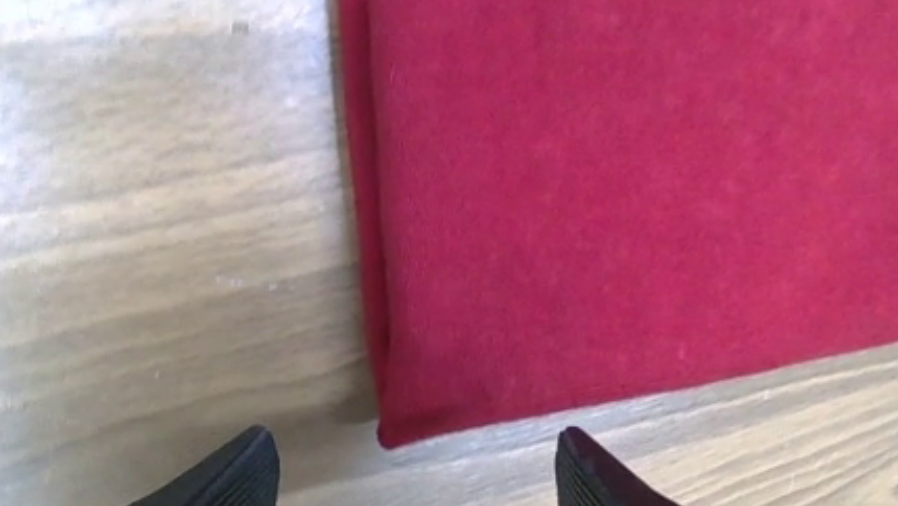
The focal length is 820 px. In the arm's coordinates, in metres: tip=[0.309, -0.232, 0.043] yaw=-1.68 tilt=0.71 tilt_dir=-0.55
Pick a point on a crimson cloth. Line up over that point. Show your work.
Crimson cloth: at (713, 105)
Spot straight below the gripper: (377, 411)
Gap right in the image ≈ 0.077 m
Gap up in the image ≈ 0.062 m
Image right, in the arm's axes = (cos(yaw), sin(yaw)) = (cos(-1.68), sin(-1.68)) = (-0.109, -0.994)
Image up, in the arm's axes = (-sin(yaw), cos(yaw)) = (0.994, -0.109)
Move = gap right · image right + gap up · image up = 0.077 · (-0.109, -0.994) + 0.062 · (0.994, -0.109) = (0.053, -0.083) m
Target = tip + move = (0.309, -0.232) + (0.053, -0.083) = (0.362, -0.315) m
Distance to move = √(0.053² + (-0.083)²) = 0.098 m
Already lined up (within 0.02 m)? 0.098 ≥ 0.02, so no
